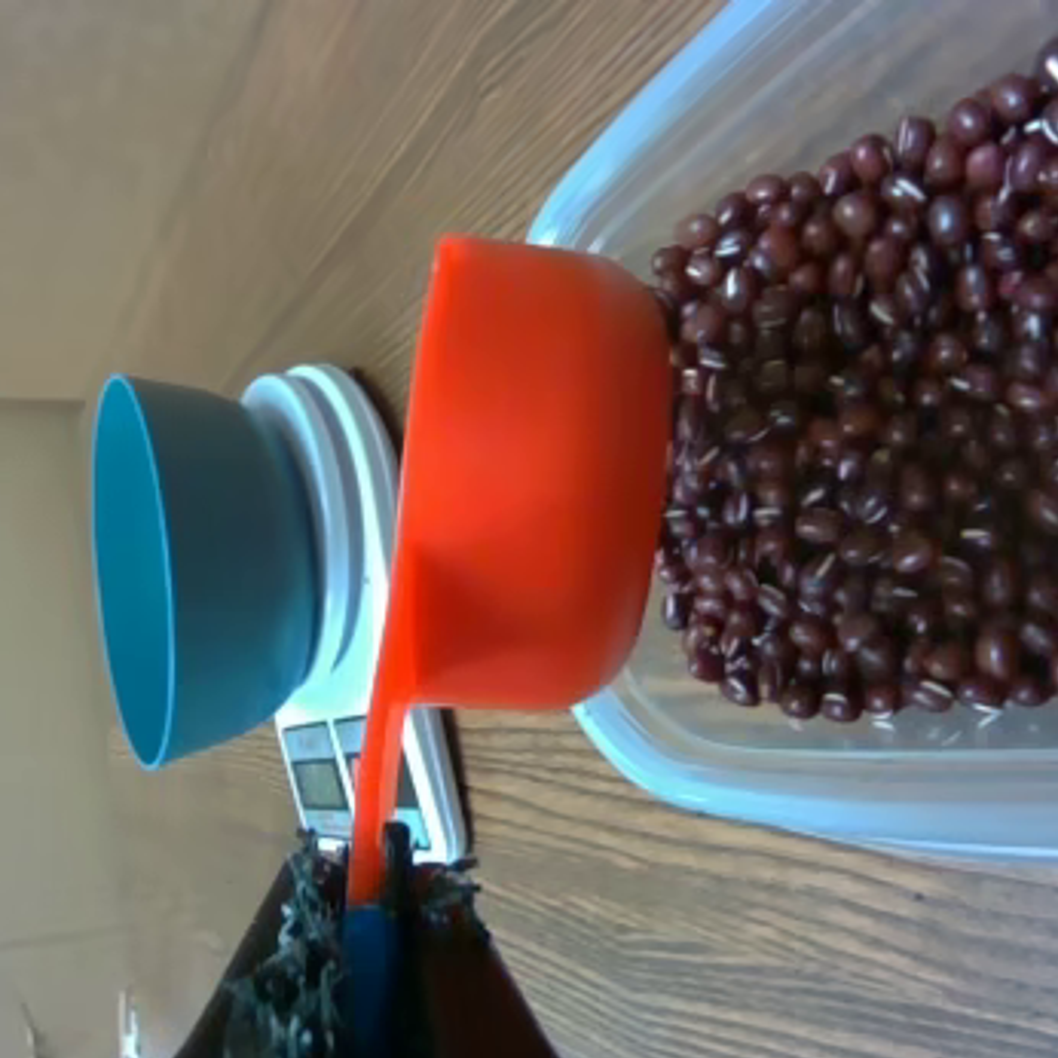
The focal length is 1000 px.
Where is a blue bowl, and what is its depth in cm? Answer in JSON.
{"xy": [203, 539], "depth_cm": 35.3}
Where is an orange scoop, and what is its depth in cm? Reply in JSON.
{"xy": [536, 441], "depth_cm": 11.0}
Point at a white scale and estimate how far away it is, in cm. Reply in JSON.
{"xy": [313, 402], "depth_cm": 40.9}
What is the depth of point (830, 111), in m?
0.15
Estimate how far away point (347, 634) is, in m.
0.41
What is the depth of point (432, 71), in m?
0.37
